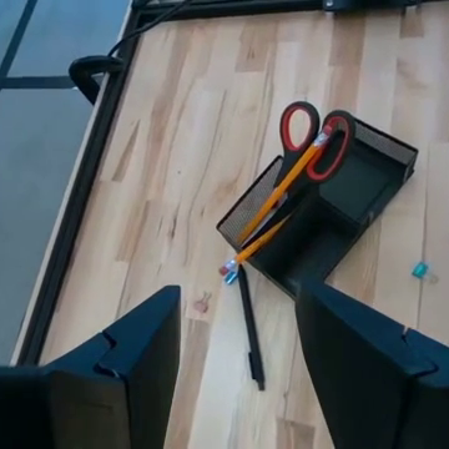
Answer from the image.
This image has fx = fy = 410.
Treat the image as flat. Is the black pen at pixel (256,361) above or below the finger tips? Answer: Below
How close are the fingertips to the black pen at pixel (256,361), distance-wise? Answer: 0.370 m
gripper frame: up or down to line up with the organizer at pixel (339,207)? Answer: Down
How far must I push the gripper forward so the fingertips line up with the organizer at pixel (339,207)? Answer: 0.361 m
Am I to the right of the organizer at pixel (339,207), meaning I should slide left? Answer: No
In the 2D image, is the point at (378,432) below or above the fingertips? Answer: Below
